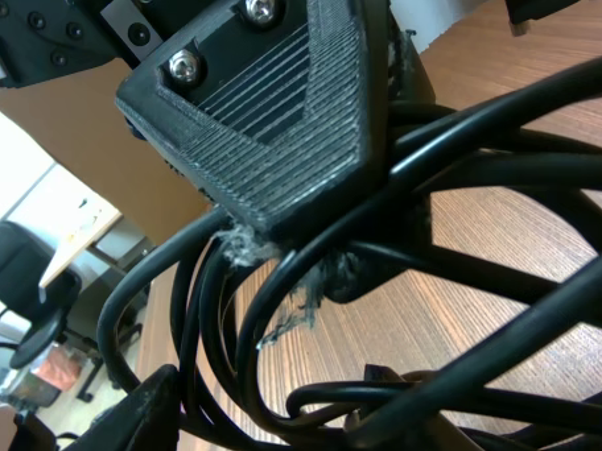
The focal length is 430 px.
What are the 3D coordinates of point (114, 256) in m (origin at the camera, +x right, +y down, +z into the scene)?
(-1.116, 0.186, 2.496)

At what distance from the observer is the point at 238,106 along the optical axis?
0.259 ft

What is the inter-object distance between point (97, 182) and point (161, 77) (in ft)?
2.420

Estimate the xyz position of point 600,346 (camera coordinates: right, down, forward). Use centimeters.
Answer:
(17.1, 6.9, 25.2)

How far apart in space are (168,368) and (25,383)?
3.228 m

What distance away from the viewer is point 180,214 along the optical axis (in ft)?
2.811

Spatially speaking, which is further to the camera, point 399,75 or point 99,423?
point 399,75

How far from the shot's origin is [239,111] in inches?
3.04

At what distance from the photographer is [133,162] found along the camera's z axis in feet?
2.514

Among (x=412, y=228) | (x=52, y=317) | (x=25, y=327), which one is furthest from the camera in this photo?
(x=25, y=327)

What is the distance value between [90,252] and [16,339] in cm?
76.3

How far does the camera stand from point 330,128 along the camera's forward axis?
5.5 centimetres

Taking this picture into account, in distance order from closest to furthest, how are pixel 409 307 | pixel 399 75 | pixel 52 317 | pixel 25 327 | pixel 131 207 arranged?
1. pixel 399 75
2. pixel 409 307
3. pixel 131 207
4. pixel 52 317
5. pixel 25 327

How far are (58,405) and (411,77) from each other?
3400 millimetres

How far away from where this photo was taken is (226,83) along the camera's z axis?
8.9 centimetres

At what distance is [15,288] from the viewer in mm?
2329

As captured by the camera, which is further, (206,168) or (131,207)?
(131,207)

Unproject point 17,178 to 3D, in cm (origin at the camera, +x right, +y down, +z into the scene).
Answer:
(-168.9, -28.0, 245.2)

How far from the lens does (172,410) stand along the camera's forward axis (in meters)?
0.083

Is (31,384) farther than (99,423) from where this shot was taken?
Yes

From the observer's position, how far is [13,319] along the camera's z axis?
2.540 meters

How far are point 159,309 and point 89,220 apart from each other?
5.700 feet

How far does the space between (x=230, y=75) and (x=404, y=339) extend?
0.971ft
